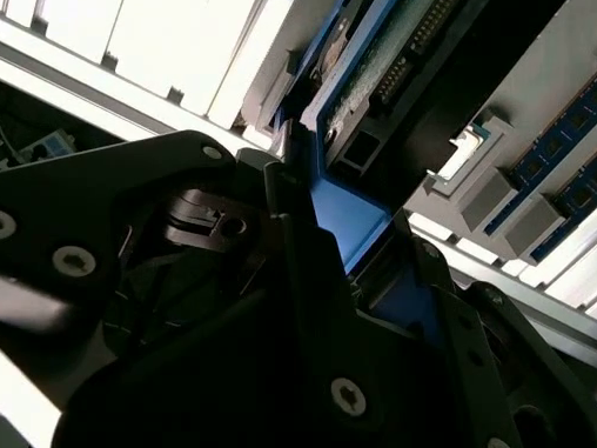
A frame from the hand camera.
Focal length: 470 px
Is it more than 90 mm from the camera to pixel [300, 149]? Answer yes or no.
Yes.
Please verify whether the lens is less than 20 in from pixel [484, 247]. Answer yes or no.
Yes.
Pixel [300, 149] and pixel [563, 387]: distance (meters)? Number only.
0.088
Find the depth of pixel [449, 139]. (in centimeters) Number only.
10.7
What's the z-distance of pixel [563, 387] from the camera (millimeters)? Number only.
99
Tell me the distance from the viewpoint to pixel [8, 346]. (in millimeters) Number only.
62
